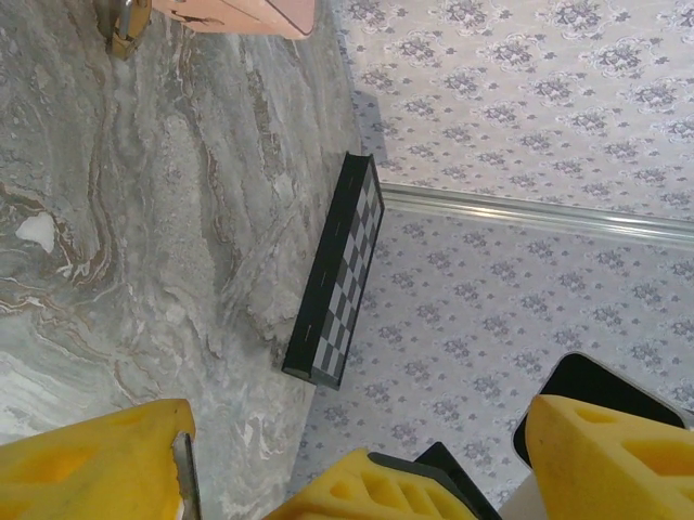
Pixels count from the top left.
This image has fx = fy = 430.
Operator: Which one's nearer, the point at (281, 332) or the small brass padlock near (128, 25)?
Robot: small brass padlock near (128, 25)
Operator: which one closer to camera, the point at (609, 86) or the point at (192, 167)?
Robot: point at (192, 167)
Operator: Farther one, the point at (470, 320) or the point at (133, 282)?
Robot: point at (470, 320)
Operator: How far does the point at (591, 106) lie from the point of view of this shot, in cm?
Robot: 61.3
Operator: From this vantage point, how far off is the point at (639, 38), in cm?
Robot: 50.6
